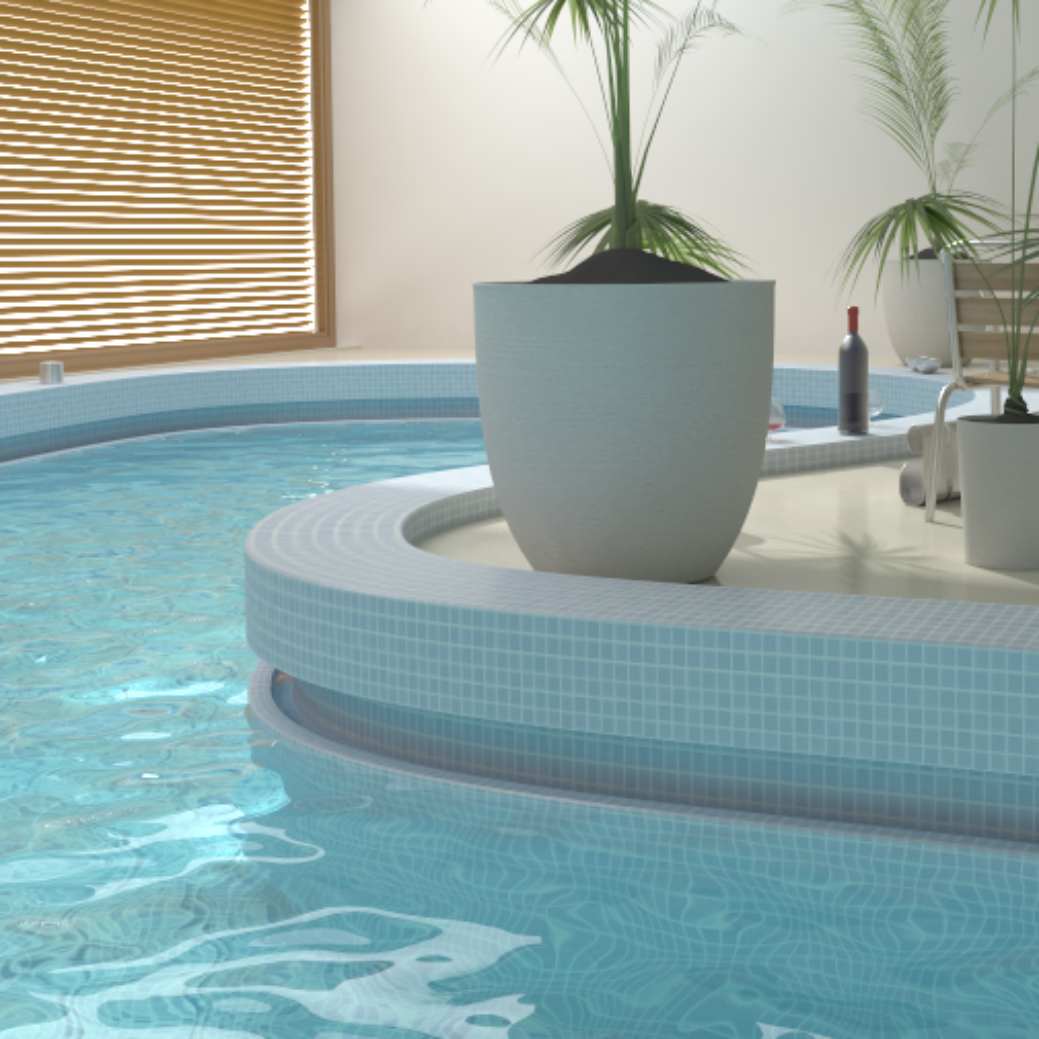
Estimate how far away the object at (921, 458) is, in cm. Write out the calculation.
Endpoints: (925, 425), (925, 505)
True span ≈ 22.8 cm
Apparent span = 505 - 425 = 80 px
Focal length ≈ 1820 px
Depth = focal length · true span / apparent span = 1820 · 22.8 / 80 = 518.7 cm
